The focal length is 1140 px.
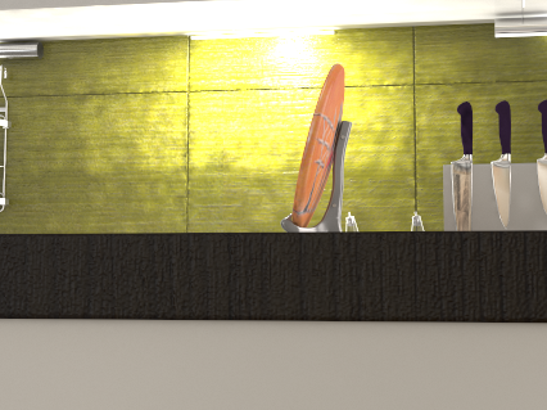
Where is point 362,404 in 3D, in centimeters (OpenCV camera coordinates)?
(5, 12, 69)

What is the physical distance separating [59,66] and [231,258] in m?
2.07

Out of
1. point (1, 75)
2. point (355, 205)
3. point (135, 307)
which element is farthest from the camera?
point (1, 75)

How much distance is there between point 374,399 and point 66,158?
207 cm

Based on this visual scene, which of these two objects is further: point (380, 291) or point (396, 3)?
point (396, 3)

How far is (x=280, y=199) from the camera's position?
256cm

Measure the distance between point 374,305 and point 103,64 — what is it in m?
2.07

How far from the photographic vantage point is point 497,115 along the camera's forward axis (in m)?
2.47

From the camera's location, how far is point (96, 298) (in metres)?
0.72

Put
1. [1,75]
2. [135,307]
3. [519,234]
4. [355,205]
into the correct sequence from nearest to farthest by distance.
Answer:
[519,234]
[135,307]
[355,205]
[1,75]

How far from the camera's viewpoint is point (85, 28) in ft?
8.39

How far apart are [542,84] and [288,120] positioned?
0.57 m

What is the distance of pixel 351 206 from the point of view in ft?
8.28

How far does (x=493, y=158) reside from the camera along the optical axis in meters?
2.46

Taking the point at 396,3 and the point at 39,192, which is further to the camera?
the point at 39,192

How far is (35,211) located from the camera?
2.68 m

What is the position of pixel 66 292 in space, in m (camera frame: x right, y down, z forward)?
(-0.13, 0.05, 0.72)

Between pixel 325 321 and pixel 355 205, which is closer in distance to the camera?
pixel 325 321

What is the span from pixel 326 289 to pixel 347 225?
5.62ft

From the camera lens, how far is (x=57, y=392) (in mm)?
727

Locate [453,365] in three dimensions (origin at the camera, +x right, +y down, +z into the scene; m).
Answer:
(0.11, 0.09, 0.68)

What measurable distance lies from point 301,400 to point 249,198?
1886 mm

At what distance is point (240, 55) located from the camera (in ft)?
8.52
